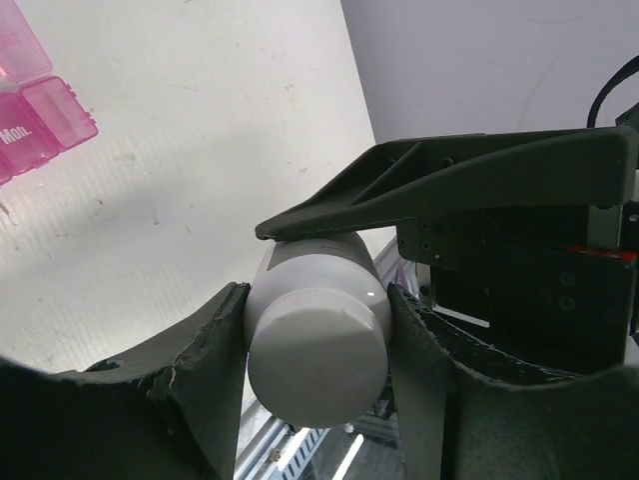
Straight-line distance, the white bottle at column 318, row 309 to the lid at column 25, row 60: 9.1 inches.
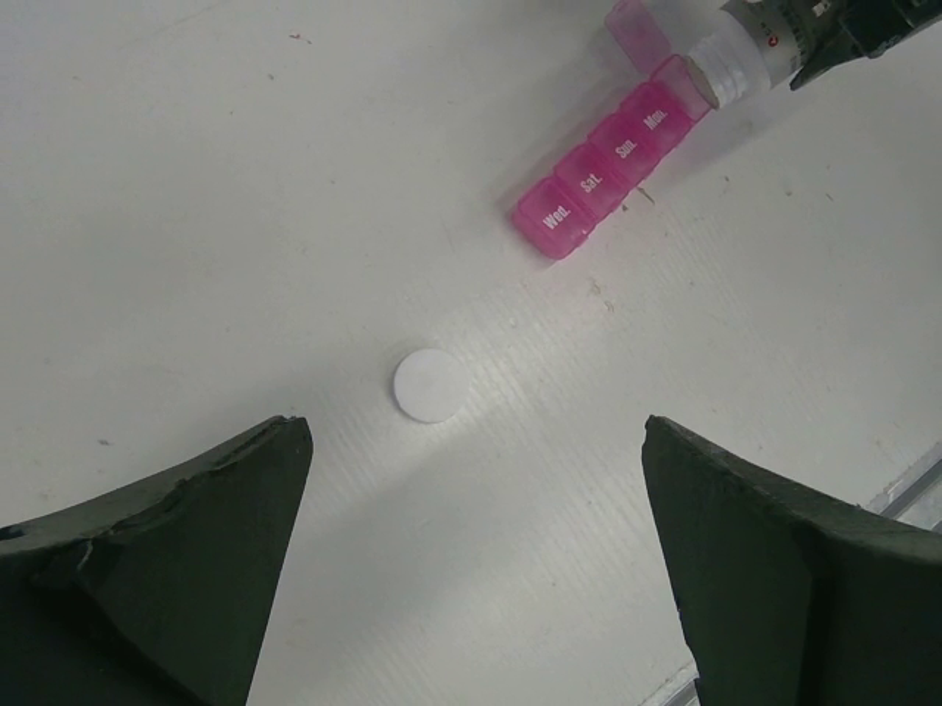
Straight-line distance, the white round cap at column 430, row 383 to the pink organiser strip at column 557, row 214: 4.4 inches.
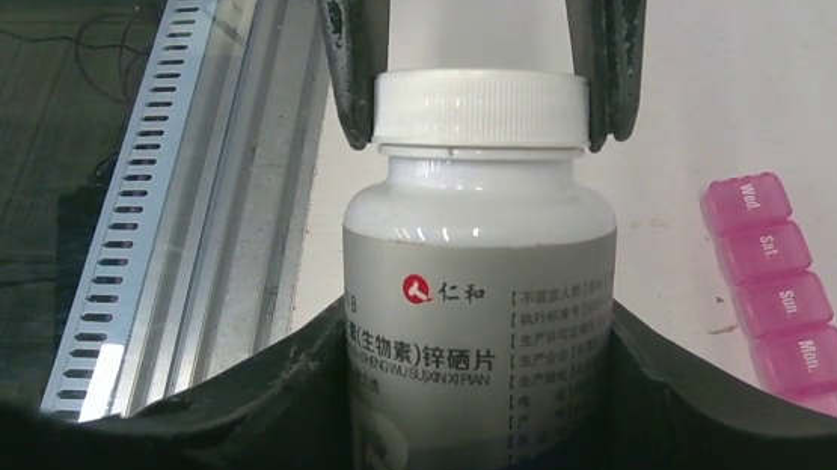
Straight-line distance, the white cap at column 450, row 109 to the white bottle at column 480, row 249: 0.9 inches.
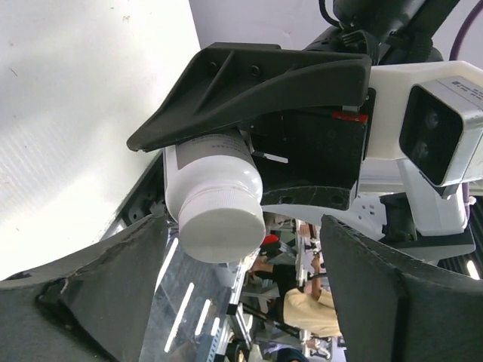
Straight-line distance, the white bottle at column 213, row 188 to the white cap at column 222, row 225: 0.7 inches.
